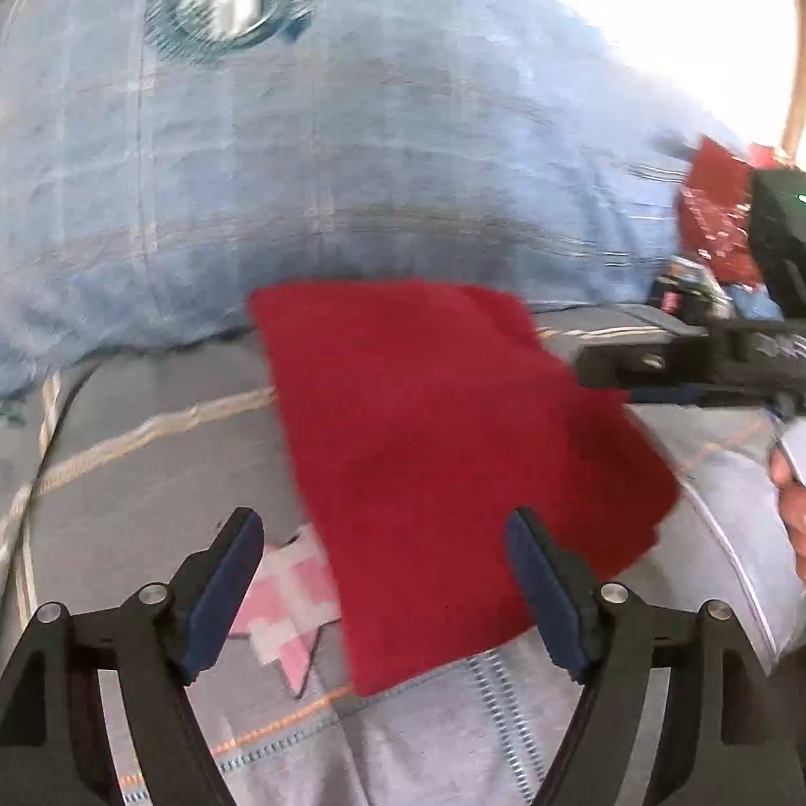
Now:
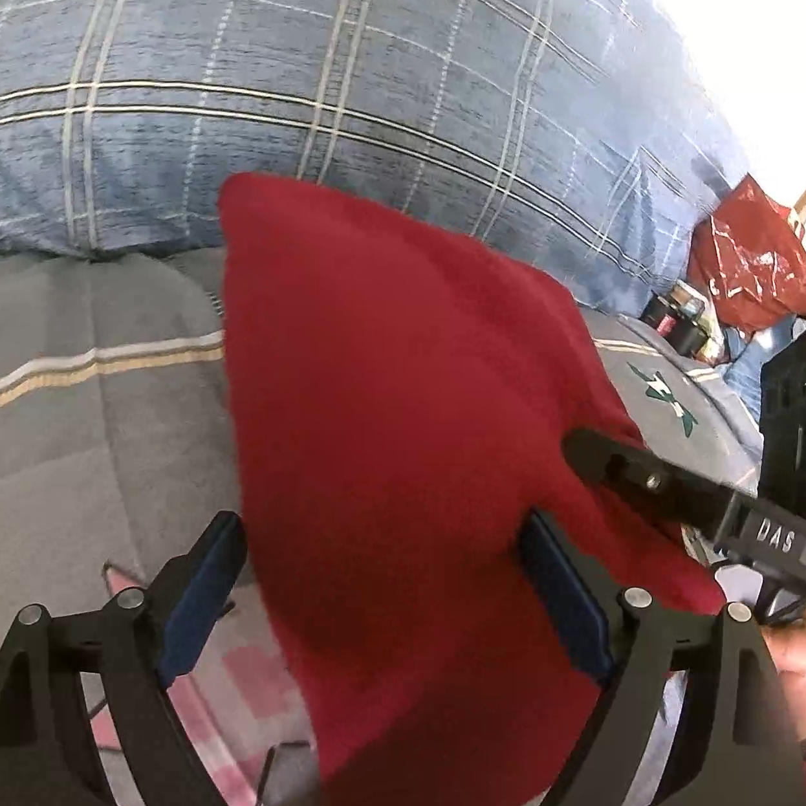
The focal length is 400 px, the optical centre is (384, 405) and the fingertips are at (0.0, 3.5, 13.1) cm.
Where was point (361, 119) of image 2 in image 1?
[346, 214]
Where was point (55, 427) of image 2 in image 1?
[178, 454]
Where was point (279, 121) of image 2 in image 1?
[289, 231]
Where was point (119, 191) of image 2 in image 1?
[188, 301]
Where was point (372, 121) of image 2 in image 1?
[353, 213]
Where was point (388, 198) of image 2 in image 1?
[382, 266]
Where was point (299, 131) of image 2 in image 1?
[305, 235]
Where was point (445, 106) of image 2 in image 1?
[406, 183]
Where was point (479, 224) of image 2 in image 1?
[462, 265]
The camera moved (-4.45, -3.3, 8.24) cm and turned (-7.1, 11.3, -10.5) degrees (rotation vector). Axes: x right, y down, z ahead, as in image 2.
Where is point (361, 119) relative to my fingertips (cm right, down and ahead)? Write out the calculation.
Match in image 1: (346, 214)
Lens distortion: too large to triangulate
Depth ≈ 20.8 cm
Right of the camera ≈ -1.5 cm
Down from the camera ≈ -18.3 cm
From the fingertips = (right, down, depth) - fingertips = (-1.5, -18.3, 20.8) - (0.0, 3.5, 13.1) = (-1.5, -21.8, 7.7) cm
Between the fingers? no
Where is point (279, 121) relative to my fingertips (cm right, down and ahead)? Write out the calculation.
Match in image 1: (289, 231)
Lens distortion: too large to triangulate
Depth ≈ 18.8 cm
Right of the camera ≈ -6.3 cm
Down from the camera ≈ -16.9 cm
From the fingertips = (right, down, depth) - fingertips = (-6.3, -16.9, 18.8) - (0.0, 3.5, 13.1) = (-6.3, -20.4, 5.7) cm
Between the fingers? no
